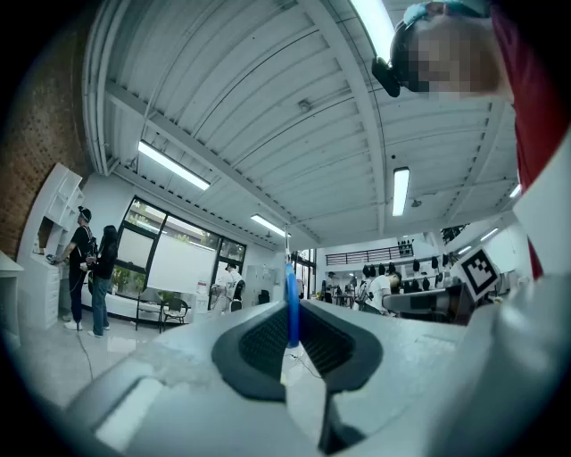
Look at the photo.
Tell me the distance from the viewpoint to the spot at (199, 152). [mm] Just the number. 1462
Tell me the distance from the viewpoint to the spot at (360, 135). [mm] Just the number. 1289
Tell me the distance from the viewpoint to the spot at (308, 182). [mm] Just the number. 2151
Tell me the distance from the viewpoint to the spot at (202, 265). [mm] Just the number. 3264
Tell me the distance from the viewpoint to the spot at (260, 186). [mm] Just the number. 2327
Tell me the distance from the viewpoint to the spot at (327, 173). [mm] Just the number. 1924
